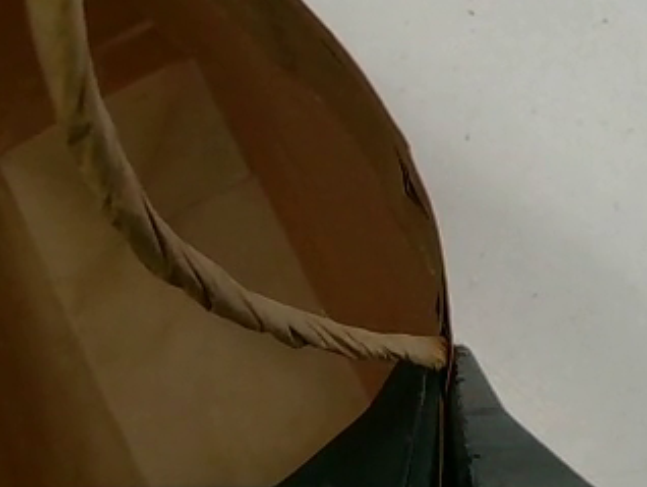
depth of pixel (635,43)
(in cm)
44.1 cm

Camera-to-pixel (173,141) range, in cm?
40.3 cm

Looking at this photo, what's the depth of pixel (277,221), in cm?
39.9 cm

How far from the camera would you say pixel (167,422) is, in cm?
39.6 cm

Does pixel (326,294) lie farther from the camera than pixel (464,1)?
No

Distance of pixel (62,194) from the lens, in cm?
40.9 cm

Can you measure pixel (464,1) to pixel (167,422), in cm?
27.4 cm

